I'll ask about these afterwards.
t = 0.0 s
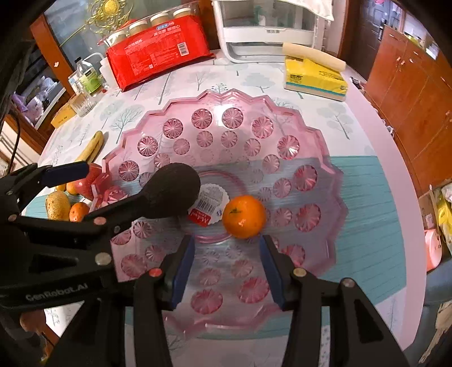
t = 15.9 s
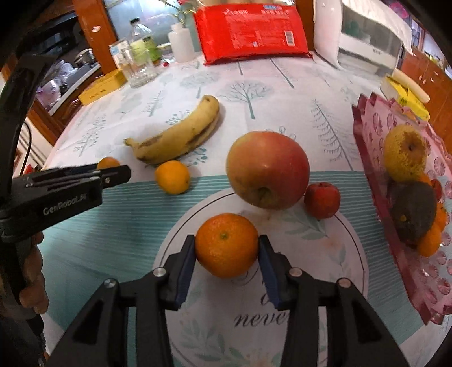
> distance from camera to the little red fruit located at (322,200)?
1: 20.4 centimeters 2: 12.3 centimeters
2
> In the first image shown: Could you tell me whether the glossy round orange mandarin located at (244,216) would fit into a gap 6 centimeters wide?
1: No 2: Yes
2
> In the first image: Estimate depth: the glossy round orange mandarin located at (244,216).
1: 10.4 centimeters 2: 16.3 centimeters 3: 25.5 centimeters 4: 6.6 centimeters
2
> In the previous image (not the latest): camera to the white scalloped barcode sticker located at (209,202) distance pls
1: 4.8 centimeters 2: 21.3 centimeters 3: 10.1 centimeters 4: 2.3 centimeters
2
